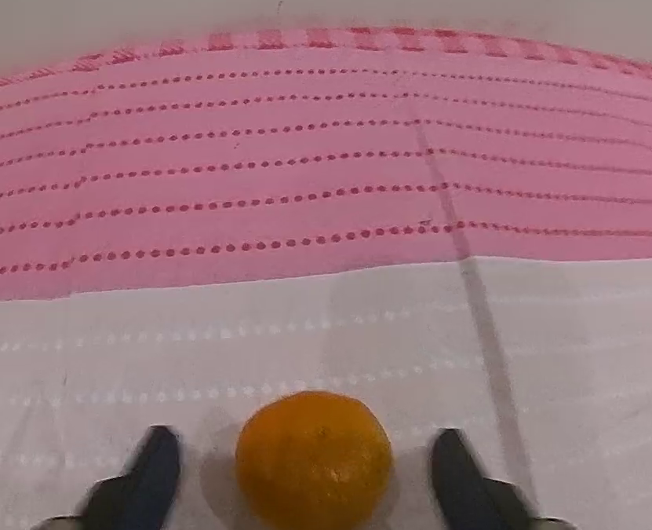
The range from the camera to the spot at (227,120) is 0.198m.
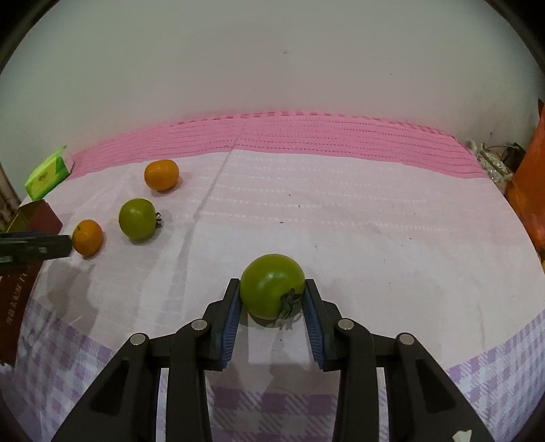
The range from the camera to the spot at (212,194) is 0.196m.
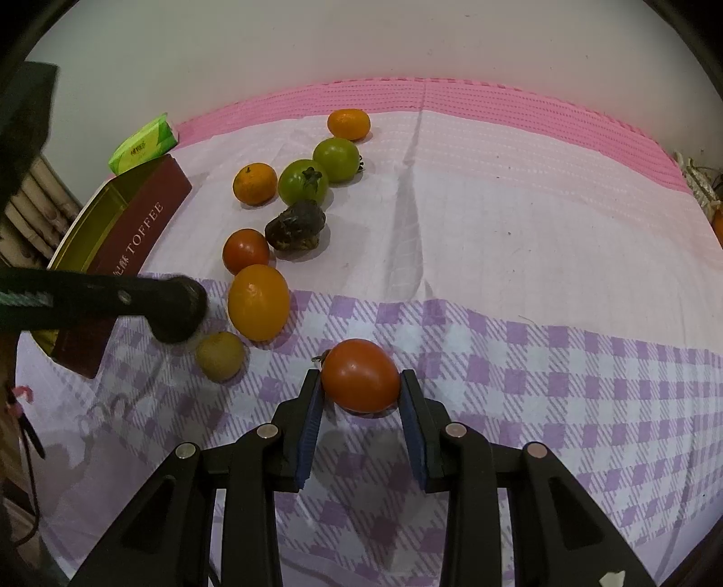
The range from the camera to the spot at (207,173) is 0.254m.
